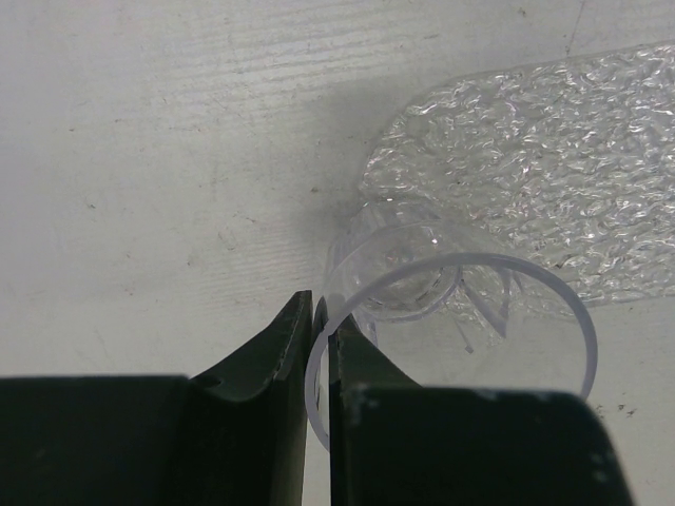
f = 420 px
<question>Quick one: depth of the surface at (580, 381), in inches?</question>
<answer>9.0 in.</answer>
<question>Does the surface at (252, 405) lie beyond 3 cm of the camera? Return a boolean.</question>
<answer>True</answer>
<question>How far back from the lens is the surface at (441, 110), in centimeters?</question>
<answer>18.0 cm.</answer>
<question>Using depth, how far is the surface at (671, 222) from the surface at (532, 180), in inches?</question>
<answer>2.8 in.</answer>
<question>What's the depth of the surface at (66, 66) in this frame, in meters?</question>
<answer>0.179 m.</answer>
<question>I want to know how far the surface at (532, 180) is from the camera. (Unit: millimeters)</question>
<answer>190 mm.</answer>
